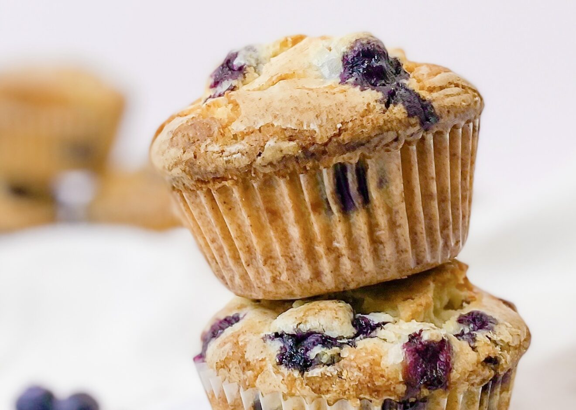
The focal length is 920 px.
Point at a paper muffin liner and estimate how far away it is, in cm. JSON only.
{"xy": [339, 219], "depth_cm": 20.2}
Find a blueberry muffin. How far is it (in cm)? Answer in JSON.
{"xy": [324, 166], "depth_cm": 19.4}
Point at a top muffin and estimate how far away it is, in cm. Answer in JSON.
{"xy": [306, 109], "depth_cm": 19.3}
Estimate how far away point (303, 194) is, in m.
0.201
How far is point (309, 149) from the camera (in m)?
0.191
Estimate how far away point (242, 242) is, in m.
0.212
